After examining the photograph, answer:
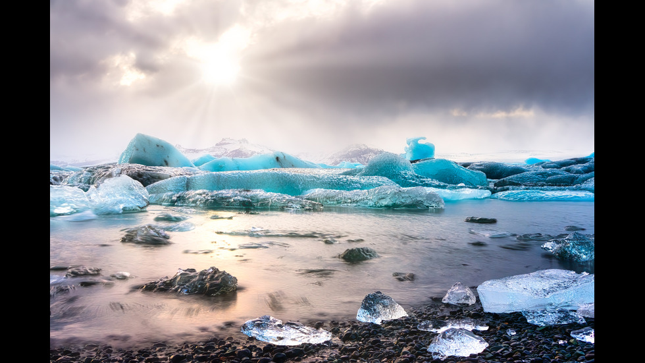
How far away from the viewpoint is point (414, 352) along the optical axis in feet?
3.14

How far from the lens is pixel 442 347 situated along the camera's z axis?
3.19 feet

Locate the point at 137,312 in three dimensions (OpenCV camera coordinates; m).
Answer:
(-0.64, 0.45, 1.23)

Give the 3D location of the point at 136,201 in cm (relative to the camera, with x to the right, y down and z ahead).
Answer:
(-246, 26, 471)

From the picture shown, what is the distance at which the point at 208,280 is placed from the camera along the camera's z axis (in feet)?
4.80

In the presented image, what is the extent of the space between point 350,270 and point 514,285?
73 centimetres

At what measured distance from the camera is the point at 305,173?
6.68m

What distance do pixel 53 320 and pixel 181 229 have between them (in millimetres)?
1813

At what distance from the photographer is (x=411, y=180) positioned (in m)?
7.56

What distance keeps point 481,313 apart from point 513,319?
102 mm

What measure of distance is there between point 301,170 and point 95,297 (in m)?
6.03

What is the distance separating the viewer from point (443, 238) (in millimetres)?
2641

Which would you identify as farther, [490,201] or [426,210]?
[490,201]

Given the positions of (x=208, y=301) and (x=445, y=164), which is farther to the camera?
(x=445, y=164)

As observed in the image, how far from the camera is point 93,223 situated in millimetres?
3383

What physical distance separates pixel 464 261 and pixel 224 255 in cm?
136

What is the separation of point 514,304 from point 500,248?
121cm

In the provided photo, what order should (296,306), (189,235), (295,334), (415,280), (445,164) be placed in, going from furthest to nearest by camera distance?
1. (445,164)
2. (189,235)
3. (415,280)
4. (296,306)
5. (295,334)

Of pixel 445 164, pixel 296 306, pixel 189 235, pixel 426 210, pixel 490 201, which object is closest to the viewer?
pixel 296 306

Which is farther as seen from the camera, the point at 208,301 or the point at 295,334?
the point at 208,301

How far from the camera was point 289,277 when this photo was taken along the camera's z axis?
163cm

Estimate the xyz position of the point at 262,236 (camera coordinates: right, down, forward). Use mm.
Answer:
(-442, 411, 2641)

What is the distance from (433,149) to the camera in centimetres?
1611
